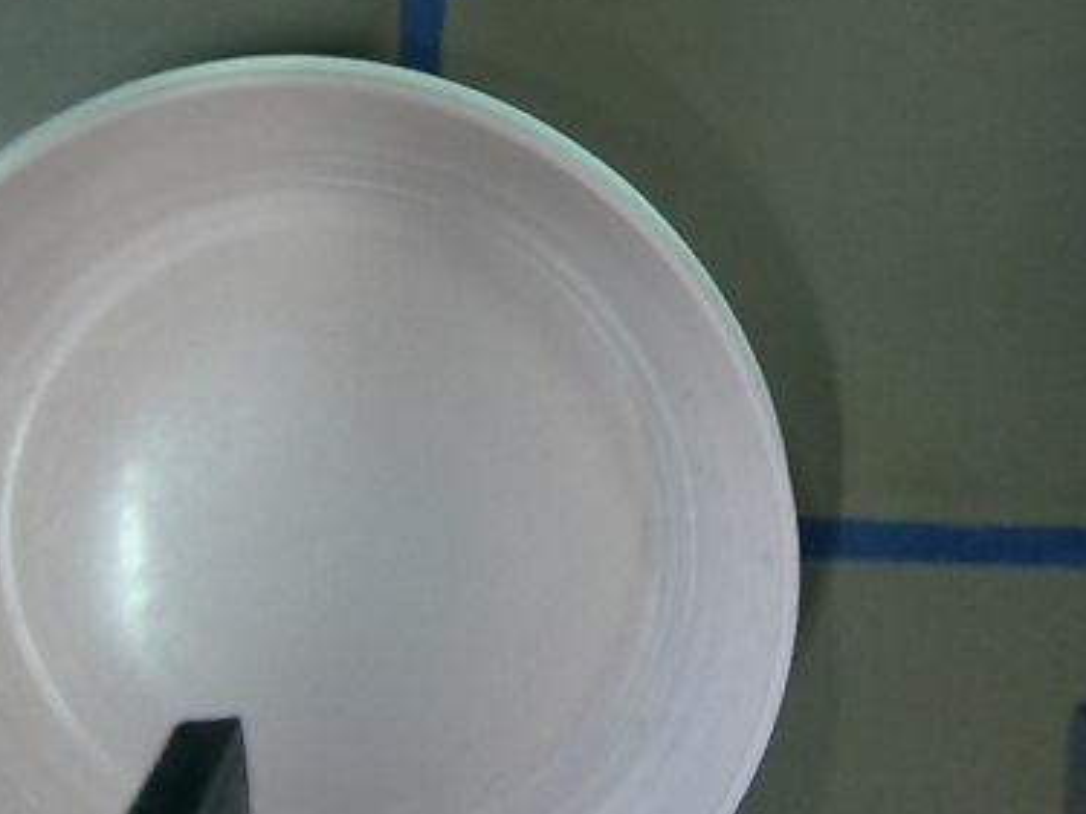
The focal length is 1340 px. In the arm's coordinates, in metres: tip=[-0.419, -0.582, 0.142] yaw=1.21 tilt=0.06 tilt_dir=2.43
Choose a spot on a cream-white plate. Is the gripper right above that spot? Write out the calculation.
Cream-white plate: pixel (293, 401)
Going straight down, the gripper lands at: (593, 482)
Offset right in the image ~ -0.066 m
Offset up in the image ~ 0.020 m
Image right, in the arm's axes = (cos(yaw), sin(yaw)) = (cos(1.21), sin(1.21)) = (0.353, 0.936)
Image up, in the arm's axes = (-sin(yaw), cos(yaw)) = (-0.936, 0.353)
Move = offset right * image right + offset up * image up = -0.066 * (0.353, 0.936) + 0.020 * (-0.936, 0.353) = (-0.042, -0.055) m
New position = tip + move = (-0.419, -0.582) + (-0.042, -0.055) = (-0.461, -0.637) m
Length of the move = sqrt((-0.042)**2 + (-0.055)**2) = 0.069 m
Lined up (within 0.02 m)? 0.069 >= 0.02, so no
